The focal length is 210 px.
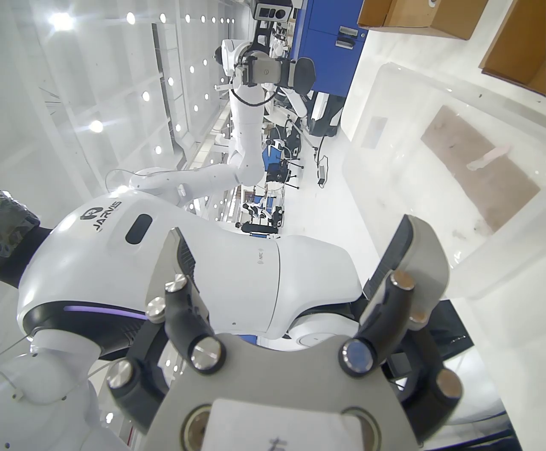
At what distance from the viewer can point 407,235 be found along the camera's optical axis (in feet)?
0.277

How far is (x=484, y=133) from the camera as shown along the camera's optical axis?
24.2cm

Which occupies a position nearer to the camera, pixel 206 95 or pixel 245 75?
pixel 245 75

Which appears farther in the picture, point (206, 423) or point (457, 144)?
point (457, 144)

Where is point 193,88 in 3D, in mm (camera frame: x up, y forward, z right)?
(3348, 5198, -2264)

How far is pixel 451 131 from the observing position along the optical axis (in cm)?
28.8

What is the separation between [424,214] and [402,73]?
0.215m

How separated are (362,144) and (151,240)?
0.428 meters

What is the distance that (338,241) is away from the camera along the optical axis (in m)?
1.970

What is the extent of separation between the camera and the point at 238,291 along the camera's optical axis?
38.7 cm

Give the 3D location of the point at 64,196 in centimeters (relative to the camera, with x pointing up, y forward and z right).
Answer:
(28.8, 273.7, -318.5)

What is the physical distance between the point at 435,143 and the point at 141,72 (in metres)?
5.202

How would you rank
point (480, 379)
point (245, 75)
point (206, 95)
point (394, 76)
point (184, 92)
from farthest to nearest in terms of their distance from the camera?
1. point (206, 95)
2. point (184, 92)
3. point (245, 75)
4. point (394, 76)
5. point (480, 379)

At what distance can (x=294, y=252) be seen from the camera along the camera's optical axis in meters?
0.459

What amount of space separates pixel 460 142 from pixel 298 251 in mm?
332

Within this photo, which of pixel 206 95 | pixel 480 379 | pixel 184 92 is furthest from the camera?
pixel 206 95

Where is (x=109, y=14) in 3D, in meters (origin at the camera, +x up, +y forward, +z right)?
(3.128, 2.742, -2.672)

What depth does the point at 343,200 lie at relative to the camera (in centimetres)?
198.3

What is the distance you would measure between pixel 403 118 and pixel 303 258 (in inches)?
13.18

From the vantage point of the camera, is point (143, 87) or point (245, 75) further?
point (143, 87)

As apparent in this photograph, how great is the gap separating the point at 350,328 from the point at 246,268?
0.265m

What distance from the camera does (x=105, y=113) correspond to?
315.3 cm

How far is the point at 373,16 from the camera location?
0.461m
